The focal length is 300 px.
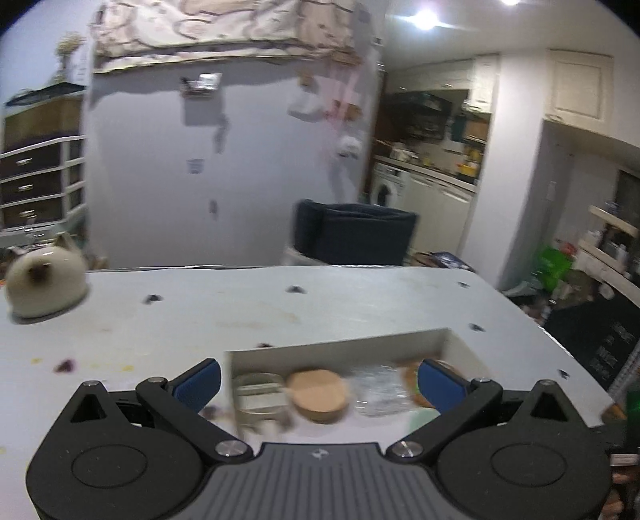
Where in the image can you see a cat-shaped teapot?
[46, 280]

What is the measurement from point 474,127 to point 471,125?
2.55 inches

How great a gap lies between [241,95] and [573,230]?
84.55 inches

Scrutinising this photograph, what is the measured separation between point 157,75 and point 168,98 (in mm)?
110

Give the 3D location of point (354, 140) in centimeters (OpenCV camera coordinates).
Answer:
(13.6, -58.6, 104.7)

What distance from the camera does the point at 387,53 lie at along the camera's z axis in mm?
2086

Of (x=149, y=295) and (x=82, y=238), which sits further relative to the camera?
(x=82, y=238)

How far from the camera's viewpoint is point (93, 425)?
56 mm

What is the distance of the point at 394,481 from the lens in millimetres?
50

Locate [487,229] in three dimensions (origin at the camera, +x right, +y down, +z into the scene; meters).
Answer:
(1.118, -0.419, 1.740)

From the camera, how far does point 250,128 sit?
37.72 inches

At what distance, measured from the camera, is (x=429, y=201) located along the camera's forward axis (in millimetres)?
2313

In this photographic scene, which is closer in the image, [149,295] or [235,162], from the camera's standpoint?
[149,295]

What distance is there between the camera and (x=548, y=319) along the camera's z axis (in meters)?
1.38

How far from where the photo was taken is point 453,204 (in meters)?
2.03

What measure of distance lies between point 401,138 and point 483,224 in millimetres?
1948

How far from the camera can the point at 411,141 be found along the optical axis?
10.167 ft

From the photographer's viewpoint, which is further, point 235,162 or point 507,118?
point 507,118
